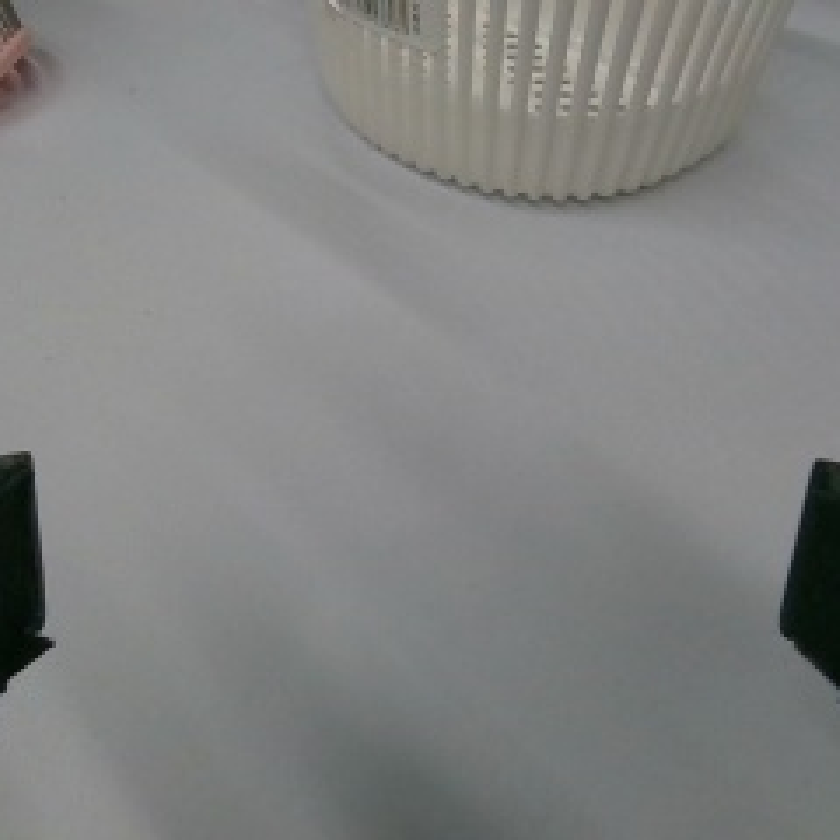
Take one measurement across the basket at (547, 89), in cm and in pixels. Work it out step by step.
Physical span ≈ 12.6 cm
Opposite edges: (334, 99), (750, 99)
Span in pixels = 750 - 334 = 416 px
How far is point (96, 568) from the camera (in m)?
0.170
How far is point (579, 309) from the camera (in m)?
0.204
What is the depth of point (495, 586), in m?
0.159
